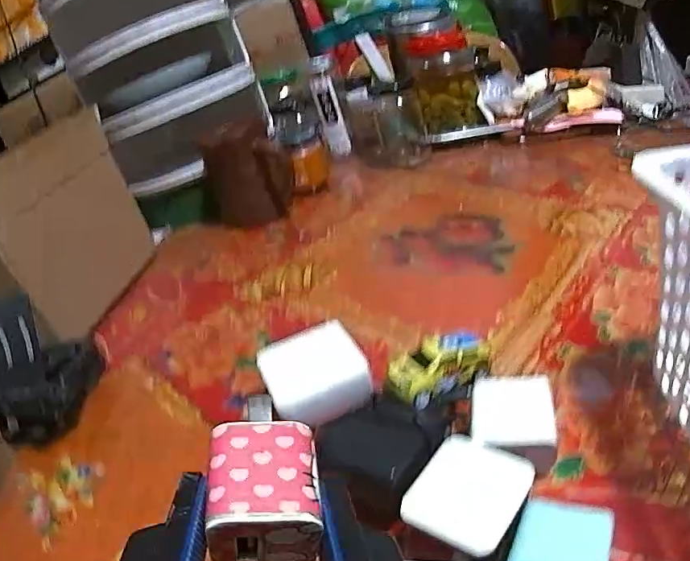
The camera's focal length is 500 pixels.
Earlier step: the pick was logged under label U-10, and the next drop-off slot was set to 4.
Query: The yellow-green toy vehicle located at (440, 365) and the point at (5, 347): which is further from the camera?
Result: The point at (5, 347).
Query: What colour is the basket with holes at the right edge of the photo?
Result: White
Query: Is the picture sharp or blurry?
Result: The picture is somewhat blurry, with soft edges on the objects.
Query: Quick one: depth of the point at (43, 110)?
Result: 0.95 m.
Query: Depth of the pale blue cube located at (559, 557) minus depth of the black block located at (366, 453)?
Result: -0.06 m.
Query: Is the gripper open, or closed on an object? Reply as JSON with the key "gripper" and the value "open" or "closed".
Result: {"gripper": "closed"}
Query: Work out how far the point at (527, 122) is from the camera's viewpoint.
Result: 0.61 m.
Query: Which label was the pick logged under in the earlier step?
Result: U-10
